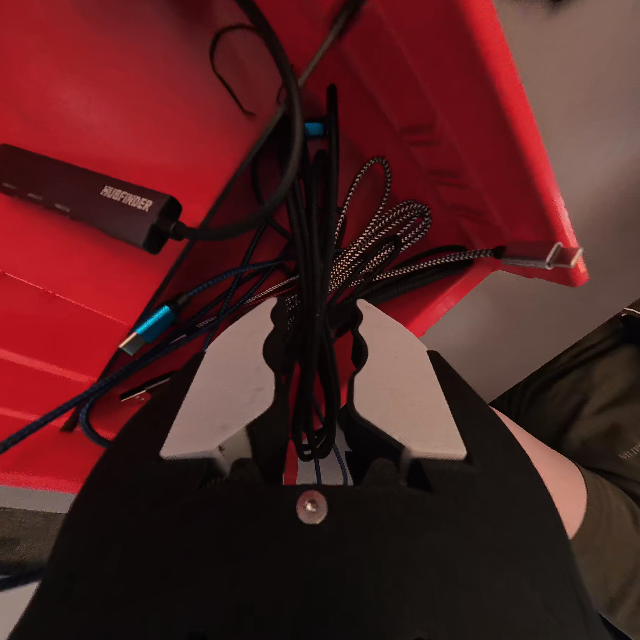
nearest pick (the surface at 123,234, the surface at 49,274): the surface at 123,234
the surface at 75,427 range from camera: 127 mm
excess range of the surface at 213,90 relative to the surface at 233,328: 29 mm
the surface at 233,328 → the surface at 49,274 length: 139 mm
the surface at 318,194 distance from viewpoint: 128 mm
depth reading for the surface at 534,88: 166 mm
